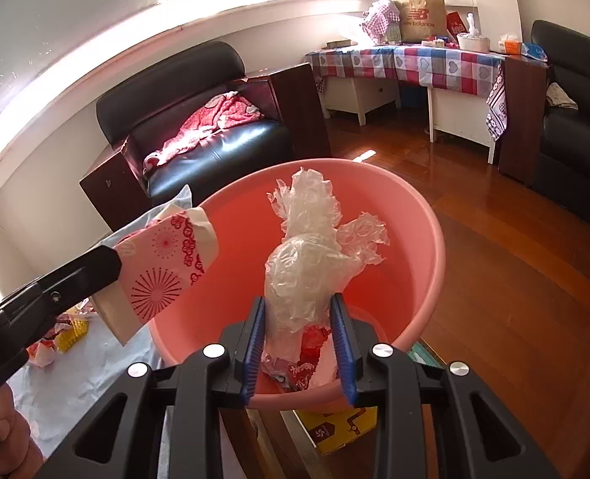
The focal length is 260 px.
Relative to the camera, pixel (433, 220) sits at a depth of 6.0 in.
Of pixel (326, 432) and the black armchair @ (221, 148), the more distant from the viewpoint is the black armchair @ (221, 148).
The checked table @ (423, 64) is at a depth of 35.2 in.
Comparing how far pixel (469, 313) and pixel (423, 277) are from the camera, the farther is pixel (469, 313).
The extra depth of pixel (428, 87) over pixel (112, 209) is 11.2 in.
